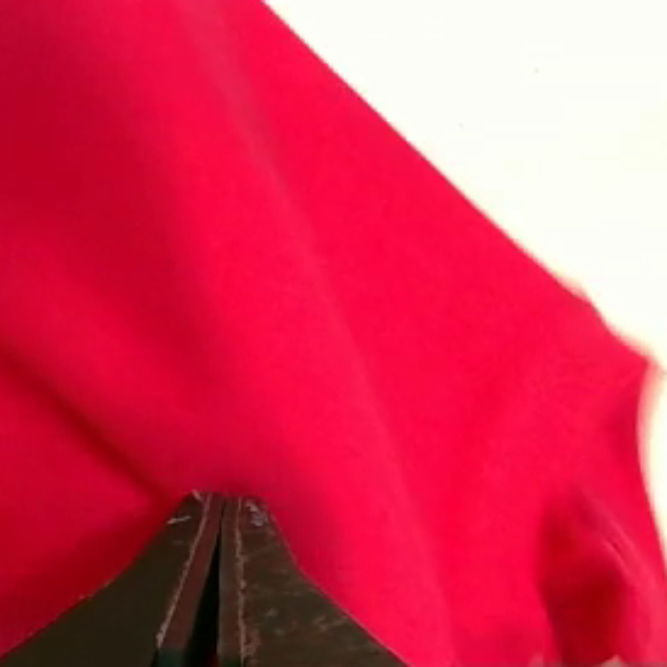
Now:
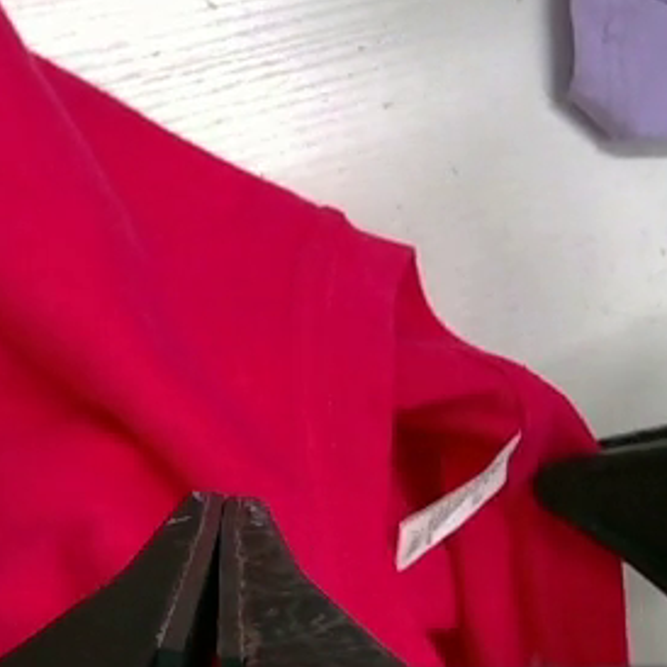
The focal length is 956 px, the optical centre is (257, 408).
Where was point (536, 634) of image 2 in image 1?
out of view
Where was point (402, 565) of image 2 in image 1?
out of view
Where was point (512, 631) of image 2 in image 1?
out of view
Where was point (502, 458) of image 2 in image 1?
out of view
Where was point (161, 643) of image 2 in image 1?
on the gripper
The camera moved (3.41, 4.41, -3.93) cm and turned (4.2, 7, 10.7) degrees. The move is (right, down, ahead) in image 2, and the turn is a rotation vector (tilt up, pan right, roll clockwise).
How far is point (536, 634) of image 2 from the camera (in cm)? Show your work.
Match in image 1: out of view, so can't triangulate
Depth ≈ 25.1 cm
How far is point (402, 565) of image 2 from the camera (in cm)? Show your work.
Match in image 1: out of view, so can't triangulate
Depth ≈ 24.2 cm
